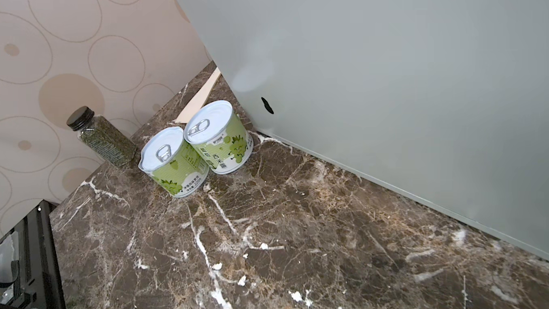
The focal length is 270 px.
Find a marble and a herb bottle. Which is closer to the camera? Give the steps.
Marble: at (316, 269), depth ≈ 25.8 cm
Herb bottle: at (102, 143), depth ≈ 47.5 cm
Depths: 25.8 < 47.5
Closer to the camera: marble
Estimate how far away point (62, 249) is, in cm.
44.2
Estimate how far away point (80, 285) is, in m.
0.38
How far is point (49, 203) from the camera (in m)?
0.57
